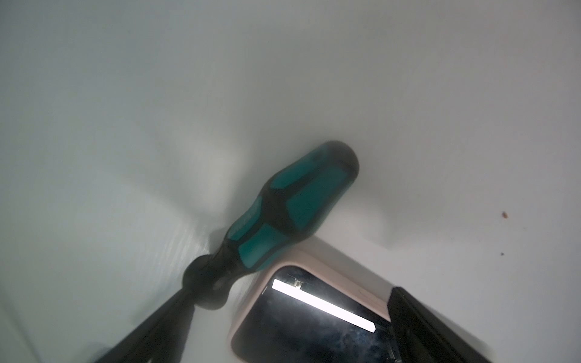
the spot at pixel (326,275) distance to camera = 0.107 m
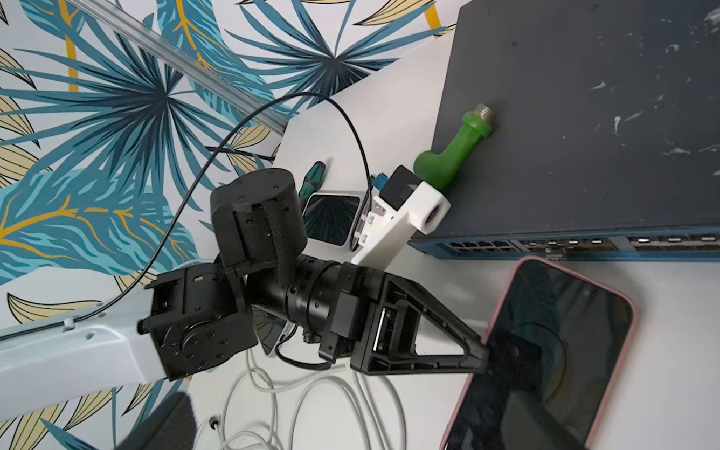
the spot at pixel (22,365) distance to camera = 0.240 m
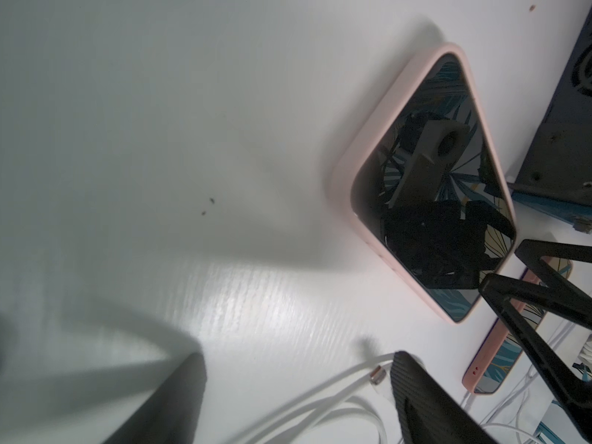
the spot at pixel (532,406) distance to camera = 0.427 m
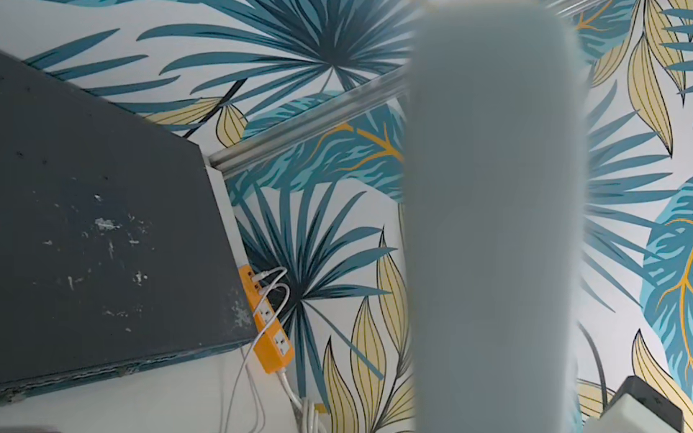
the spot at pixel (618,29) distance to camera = 0.785 m
